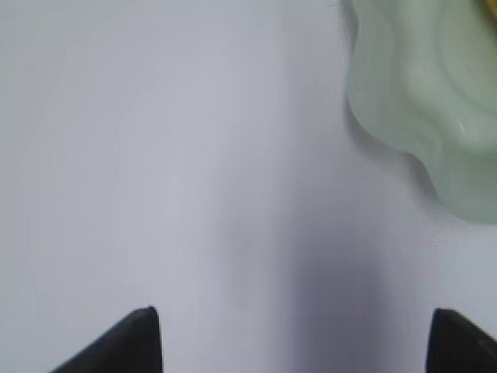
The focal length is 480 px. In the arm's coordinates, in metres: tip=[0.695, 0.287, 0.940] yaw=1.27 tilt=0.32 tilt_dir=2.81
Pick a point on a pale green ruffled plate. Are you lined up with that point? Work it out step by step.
Pale green ruffled plate: pixel (441, 89)
Spot straight below the gripper: (284, 256)
Gap right in the image ≈ 0.087 m
Gap up in the image ≈ 0.095 m
Image right, in the arm's axes = (cos(yaw), sin(yaw)) = (cos(1.27), sin(1.27)) = (0.296, 0.955)
Image up, in the arm's axes = (-sin(yaw), cos(yaw)) = (-0.955, 0.296)
Move = gap right × image right + gap up × image up = 0.087 × (0.296, 0.955) + 0.095 × (-0.955, 0.296) = (-0.065, 0.111) m
Target = tip + move = (0.695, 0.287) + (-0.065, 0.111) = (0.630, 0.398) m
Length of the move = √((-0.065)² + 0.111²) = 0.129 m
Lined up (within 0.02 m)? 0.129 ≥ 0.02, so no
